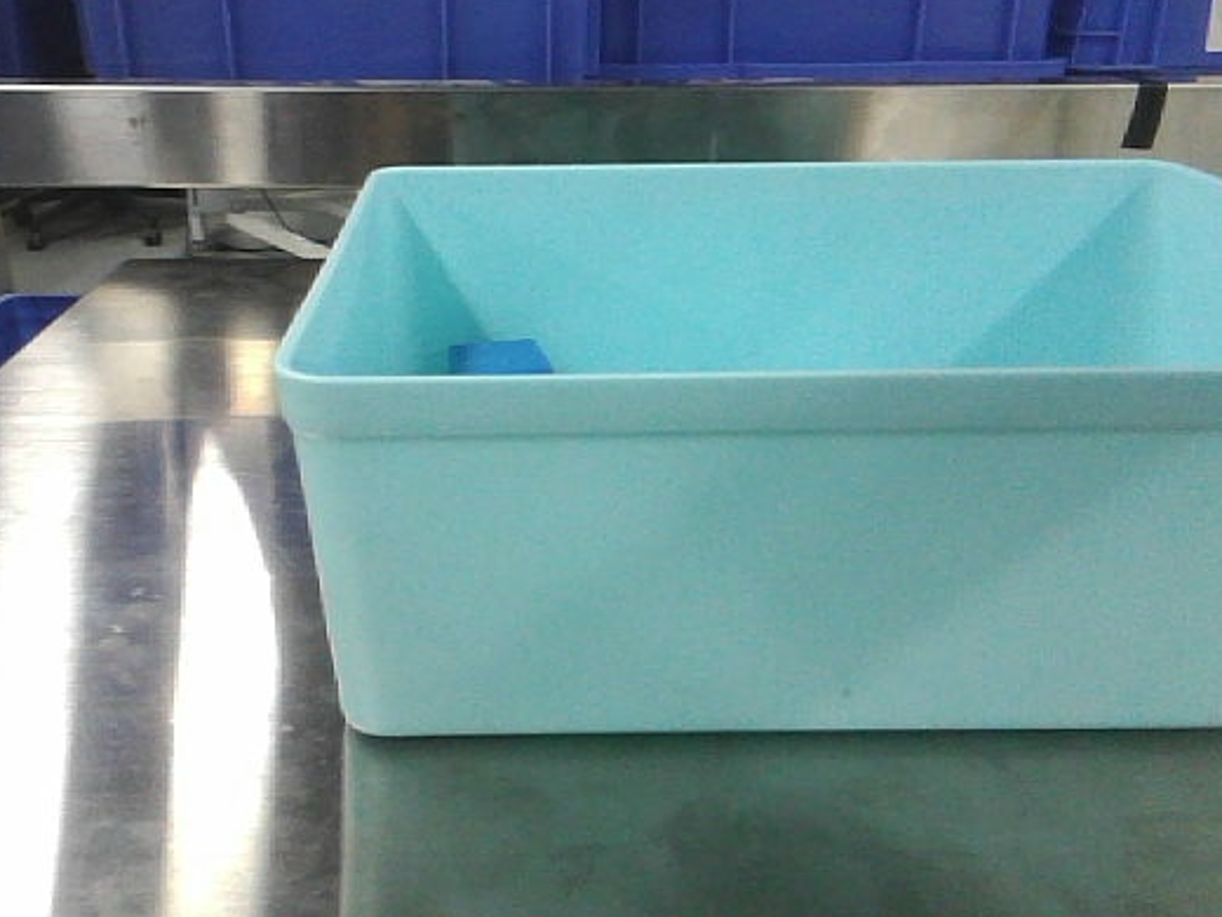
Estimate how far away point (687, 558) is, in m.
0.269
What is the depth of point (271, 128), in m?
0.682
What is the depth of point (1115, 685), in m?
0.285
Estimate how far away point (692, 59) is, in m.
0.846
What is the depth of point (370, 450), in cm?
25.4
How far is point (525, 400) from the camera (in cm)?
24.8
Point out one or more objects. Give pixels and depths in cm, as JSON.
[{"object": "steel shelf front rail", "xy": [69, 135], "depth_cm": 69.0}]
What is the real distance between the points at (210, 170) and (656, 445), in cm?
51.1
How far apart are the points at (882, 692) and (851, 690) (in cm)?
0.8
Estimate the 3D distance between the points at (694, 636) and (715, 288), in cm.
23.2
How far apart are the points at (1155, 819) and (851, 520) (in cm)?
12.5
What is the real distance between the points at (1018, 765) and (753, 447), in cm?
11.8
